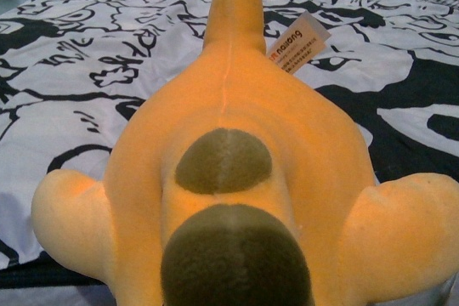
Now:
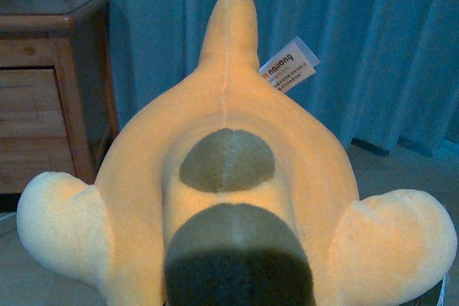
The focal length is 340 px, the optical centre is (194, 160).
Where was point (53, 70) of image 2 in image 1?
hidden
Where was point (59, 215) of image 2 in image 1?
moved
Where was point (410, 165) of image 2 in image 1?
hidden
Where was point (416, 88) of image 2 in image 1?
hidden
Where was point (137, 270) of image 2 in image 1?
moved
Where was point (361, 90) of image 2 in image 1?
hidden
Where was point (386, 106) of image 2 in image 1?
hidden
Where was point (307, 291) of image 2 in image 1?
on the gripper
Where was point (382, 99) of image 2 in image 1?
hidden
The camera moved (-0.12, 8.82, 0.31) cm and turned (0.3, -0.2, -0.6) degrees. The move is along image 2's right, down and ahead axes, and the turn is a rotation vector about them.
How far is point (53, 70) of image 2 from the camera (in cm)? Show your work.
In image 1: hidden, so can't triangulate
Estimated depth ≈ 68.1 cm
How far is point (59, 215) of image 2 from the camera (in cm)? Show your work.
In image 1: it moved, so can't triangulate
Estimated depth ≈ 12.3 cm
